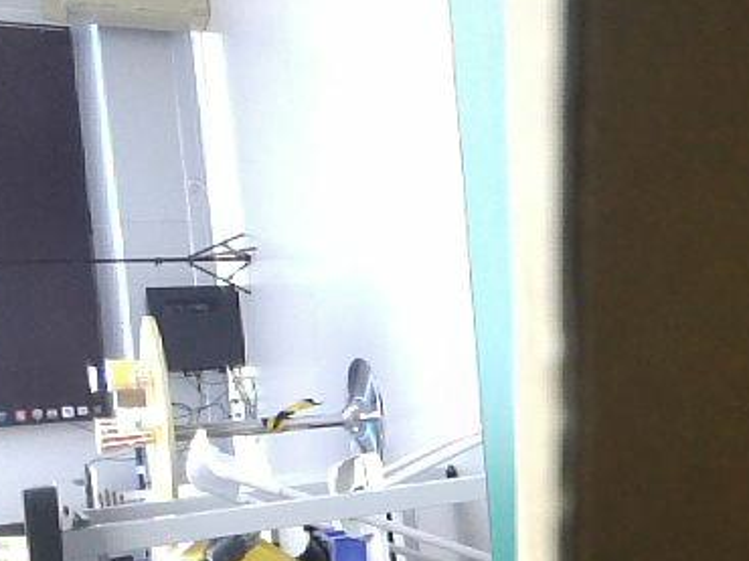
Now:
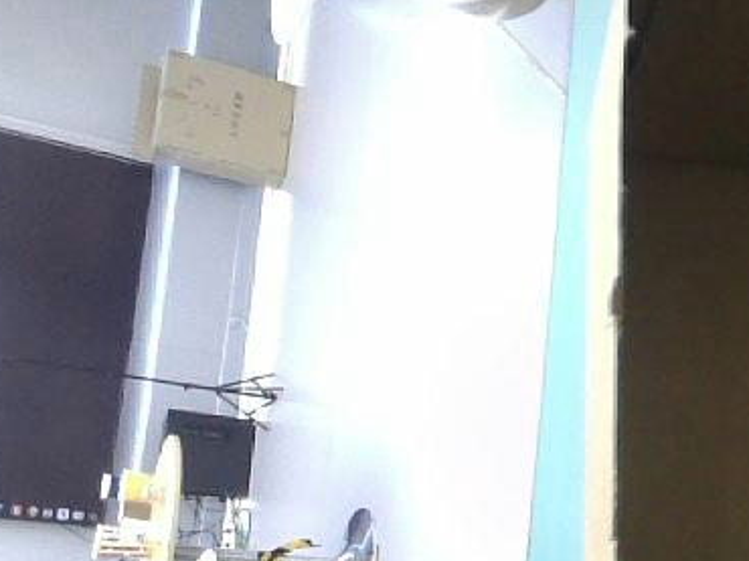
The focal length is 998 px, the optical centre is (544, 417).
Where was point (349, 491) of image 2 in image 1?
[342, 342]
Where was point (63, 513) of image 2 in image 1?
[68, 411]
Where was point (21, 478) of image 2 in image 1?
[15, 382]
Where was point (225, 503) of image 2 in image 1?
[226, 374]
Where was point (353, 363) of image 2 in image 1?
[321, 210]
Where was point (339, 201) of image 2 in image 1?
[271, 35]
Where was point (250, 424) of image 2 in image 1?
[231, 290]
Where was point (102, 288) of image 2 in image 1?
[46, 172]
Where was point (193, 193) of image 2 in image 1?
[117, 51]
